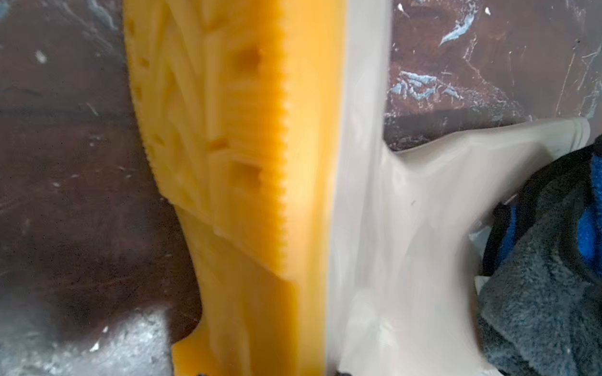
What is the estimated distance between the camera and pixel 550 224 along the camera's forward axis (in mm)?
181

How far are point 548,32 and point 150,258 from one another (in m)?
0.299

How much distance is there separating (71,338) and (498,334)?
210mm

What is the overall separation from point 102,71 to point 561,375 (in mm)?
232

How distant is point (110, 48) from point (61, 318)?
88 millimetres

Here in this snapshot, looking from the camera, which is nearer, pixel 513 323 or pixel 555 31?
pixel 513 323

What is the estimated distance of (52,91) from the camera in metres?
0.096

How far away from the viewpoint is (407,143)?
0.613 feet

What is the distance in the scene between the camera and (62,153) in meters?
0.099

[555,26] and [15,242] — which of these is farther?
[555,26]

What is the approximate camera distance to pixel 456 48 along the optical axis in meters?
0.201

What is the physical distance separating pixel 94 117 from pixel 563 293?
0.219m

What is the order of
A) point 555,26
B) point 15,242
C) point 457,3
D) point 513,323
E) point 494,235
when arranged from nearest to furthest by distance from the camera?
point 15,242, point 513,323, point 457,3, point 494,235, point 555,26

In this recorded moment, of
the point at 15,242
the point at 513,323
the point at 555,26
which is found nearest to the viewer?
the point at 15,242

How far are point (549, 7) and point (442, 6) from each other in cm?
11.5

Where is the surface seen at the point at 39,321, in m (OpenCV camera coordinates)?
(-0.089, 0.042, 0.099)

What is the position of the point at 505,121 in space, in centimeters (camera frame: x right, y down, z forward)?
(13.8, -4.2, 23.7)

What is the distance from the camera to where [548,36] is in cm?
25.5

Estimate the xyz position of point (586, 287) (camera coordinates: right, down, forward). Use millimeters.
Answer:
(135, 45, 166)

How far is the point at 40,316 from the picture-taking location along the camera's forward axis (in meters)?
0.099

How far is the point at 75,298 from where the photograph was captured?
10.4 cm

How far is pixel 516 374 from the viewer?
18.6 cm
